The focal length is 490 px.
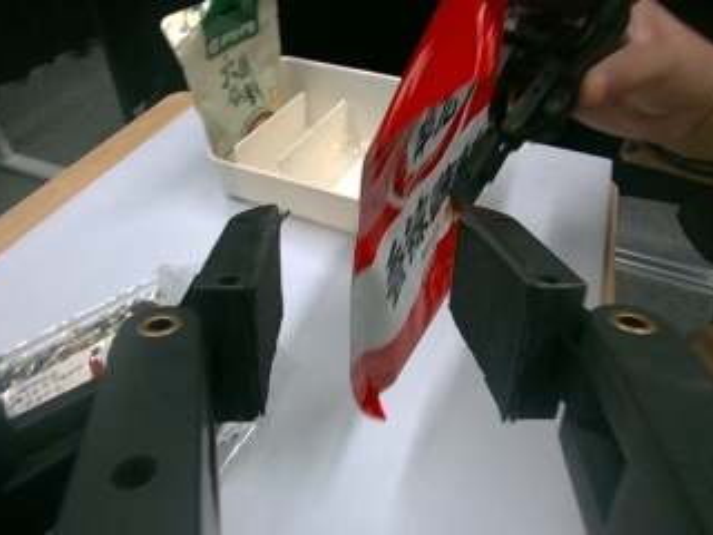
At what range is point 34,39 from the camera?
2.152 meters

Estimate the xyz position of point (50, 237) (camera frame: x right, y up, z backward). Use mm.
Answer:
(-290, 28, -444)

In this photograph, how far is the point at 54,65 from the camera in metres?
2.286

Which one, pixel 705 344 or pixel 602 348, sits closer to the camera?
pixel 602 348

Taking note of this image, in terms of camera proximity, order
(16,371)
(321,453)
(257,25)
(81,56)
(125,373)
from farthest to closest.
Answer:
1. (81,56)
2. (257,25)
3. (16,371)
4. (321,453)
5. (125,373)

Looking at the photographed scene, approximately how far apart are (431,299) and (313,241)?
197mm

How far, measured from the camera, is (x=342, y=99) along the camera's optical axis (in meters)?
0.502

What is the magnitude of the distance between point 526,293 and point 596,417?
21 millimetres

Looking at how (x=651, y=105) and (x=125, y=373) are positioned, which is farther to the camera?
(x=651, y=105)

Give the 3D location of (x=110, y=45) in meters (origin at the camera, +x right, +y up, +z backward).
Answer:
(-0.702, 0.632, -1.344)

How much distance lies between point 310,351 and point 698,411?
0.313 metres

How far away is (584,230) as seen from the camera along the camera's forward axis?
0.457 meters

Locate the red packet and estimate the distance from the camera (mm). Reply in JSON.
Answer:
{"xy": [424, 190], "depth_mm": 218}

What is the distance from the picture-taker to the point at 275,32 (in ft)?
1.570

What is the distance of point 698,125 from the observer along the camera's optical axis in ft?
1.033

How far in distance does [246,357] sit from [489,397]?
0.284 meters

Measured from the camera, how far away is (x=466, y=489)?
29.2 cm

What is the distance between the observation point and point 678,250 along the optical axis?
4.623ft
